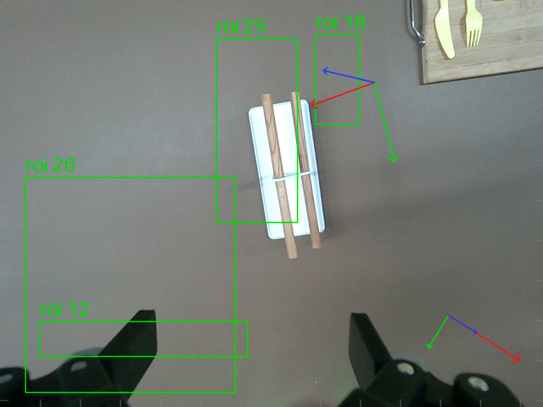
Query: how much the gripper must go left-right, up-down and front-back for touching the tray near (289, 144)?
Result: 1.4 inches to the right / 5.3 inches up / 16.7 inches forward.
